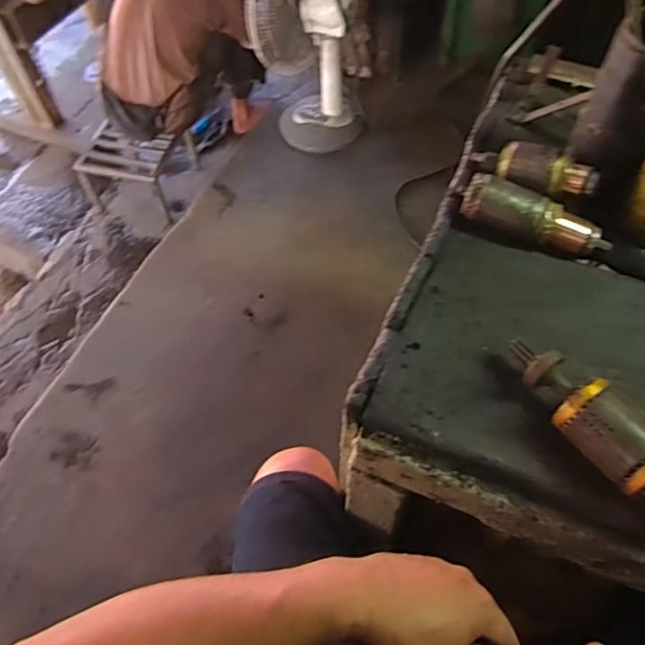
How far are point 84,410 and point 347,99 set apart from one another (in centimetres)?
140.4

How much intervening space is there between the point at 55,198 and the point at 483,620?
2.390 m

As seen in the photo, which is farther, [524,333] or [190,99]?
[190,99]

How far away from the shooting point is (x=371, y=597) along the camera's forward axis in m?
0.383

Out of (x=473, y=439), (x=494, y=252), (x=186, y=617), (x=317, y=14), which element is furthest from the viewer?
(x=317, y=14)

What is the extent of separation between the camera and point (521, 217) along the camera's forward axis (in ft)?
1.926

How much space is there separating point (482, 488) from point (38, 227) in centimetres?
215.7

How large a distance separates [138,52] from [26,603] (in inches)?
66.24

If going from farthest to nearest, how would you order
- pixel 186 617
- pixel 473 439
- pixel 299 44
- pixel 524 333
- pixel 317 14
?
pixel 299 44 → pixel 317 14 → pixel 524 333 → pixel 473 439 → pixel 186 617

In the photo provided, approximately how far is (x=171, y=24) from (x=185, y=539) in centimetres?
161.7

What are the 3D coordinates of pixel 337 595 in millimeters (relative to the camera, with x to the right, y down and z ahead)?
(11, 194, 385)

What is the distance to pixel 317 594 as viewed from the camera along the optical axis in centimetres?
38.7

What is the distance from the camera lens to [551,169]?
58.9cm

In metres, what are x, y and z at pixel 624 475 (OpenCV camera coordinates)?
(0.242, 0.123, 0.438)

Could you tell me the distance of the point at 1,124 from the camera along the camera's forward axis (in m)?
2.474

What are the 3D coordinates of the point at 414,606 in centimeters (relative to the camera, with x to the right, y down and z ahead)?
(6.5, 20.0, 38.0)

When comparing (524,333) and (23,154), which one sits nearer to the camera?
(524,333)

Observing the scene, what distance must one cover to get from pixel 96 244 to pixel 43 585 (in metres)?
1.309

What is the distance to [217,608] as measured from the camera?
0.378 meters

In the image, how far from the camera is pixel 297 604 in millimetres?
381

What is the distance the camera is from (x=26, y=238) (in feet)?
7.055

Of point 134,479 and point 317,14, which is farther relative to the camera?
point 317,14

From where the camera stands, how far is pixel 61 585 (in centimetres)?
119.0
